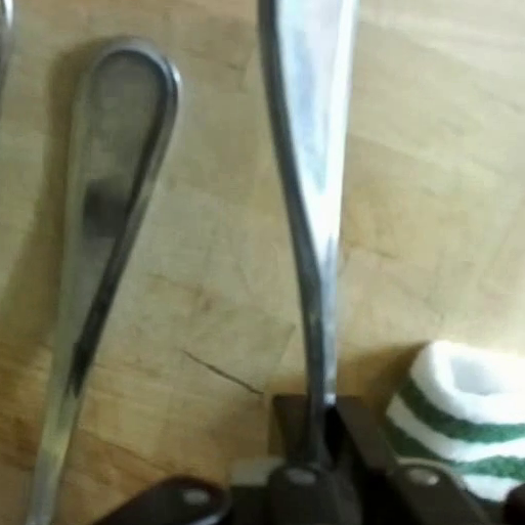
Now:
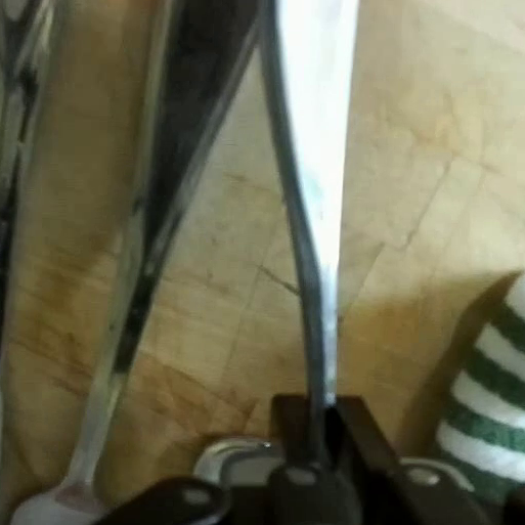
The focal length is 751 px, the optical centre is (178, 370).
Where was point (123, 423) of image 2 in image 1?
[71, 492]
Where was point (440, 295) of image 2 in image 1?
[350, 367]
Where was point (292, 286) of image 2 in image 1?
[214, 366]
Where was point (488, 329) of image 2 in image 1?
[397, 397]
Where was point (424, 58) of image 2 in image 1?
hidden
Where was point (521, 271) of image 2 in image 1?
[425, 344]
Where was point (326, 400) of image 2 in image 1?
on the gripper
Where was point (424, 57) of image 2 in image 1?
hidden
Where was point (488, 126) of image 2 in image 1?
[380, 219]
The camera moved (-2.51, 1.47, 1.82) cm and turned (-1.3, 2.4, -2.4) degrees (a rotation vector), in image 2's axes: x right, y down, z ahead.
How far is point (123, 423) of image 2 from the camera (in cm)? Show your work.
In image 1: (71, 492)
Lens distortion: small
Corrected for the turn = (71, 492) rotated by (1.3, -2.4, 2.4) degrees = (34, 470)
Disparity in x = 34 - 123 = -89 px
Pixels from centre = 34 - 178 = -144 px
Depth = (focal length * move right - pixels from centre * move ahead) / disparity = (751 * (-2.51) - (-144) * 1.82) / (-89) = (-1885.01 - (-262.08)) / (-89) = -1622.93 / (-89) = 18.2 cm
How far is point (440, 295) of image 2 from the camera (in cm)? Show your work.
In image 1: (350, 367)
Lens distortion: small
Corrected for the turn = (350, 367) rotated by (1.3, -2.4, 2.4) degrees = (318, 357)
Disparity in x = 318 - 440 = -122 px
Pixels from centre = 318 - 178 = 140 px
Depth = (focal length * move right - pixels from centre * move ahead) / disparity = (751 * (-2.51) - 140 * 1.82) / (-122) = (-1885.01 - 254.8) / (-122) = -2139.81 / (-122) = 17.5 cm
